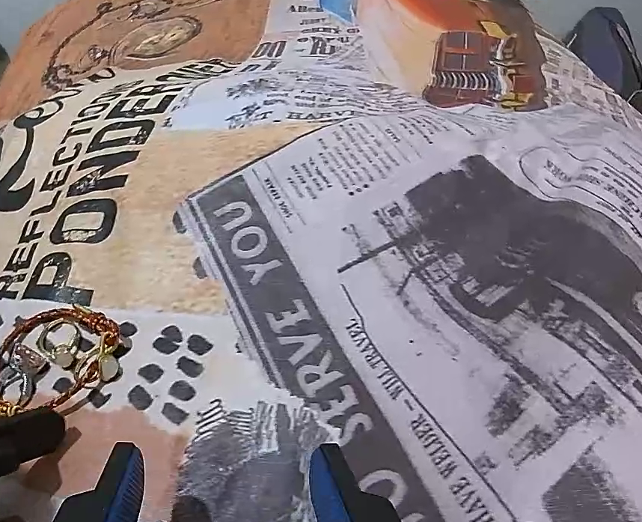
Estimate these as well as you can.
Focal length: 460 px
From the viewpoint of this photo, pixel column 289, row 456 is 13.8 cm away.
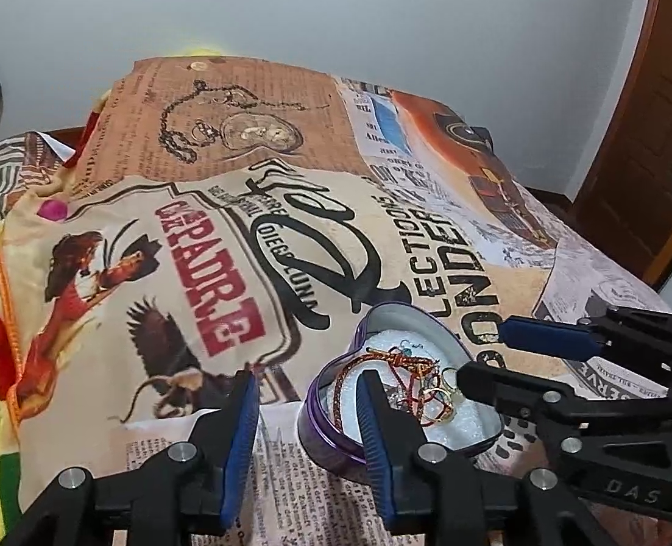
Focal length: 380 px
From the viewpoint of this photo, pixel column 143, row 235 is 27.9 cm away.
